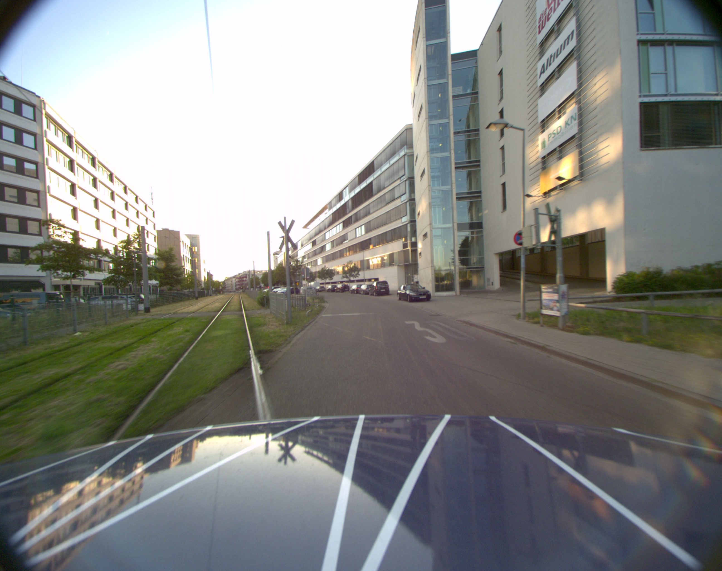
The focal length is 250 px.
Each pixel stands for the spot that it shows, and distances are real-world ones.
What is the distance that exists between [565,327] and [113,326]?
1936 cm

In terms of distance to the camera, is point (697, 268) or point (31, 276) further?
point (31, 276)

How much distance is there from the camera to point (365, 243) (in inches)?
2007

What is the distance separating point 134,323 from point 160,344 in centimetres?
877

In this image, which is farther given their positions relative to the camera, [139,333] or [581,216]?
[581,216]

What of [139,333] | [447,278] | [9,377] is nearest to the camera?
[9,377]

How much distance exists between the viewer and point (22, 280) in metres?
26.9

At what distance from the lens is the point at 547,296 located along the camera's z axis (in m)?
7.23

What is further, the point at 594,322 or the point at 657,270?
the point at 657,270

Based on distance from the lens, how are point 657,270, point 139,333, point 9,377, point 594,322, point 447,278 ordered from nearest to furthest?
point 9,377
point 594,322
point 139,333
point 657,270
point 447,278

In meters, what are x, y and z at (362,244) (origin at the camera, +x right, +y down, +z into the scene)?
(0.07, -8.72, 50.81)

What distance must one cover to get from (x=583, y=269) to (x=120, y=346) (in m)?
33.9

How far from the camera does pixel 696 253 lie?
1206 cm

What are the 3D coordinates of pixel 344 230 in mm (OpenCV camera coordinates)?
(-4256, -13384, 59428)

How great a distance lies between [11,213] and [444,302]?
1725 inches

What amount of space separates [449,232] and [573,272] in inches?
553

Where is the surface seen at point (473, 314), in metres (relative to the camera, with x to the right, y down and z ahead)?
(5.31, 1.27, 12.15)

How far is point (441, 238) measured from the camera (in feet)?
107

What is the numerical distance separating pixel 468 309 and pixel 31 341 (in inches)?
695

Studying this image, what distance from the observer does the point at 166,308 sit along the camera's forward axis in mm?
24342

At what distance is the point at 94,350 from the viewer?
7533 mm

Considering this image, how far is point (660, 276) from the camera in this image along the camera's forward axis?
10250 mm

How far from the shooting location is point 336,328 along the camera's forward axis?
9.76 meters
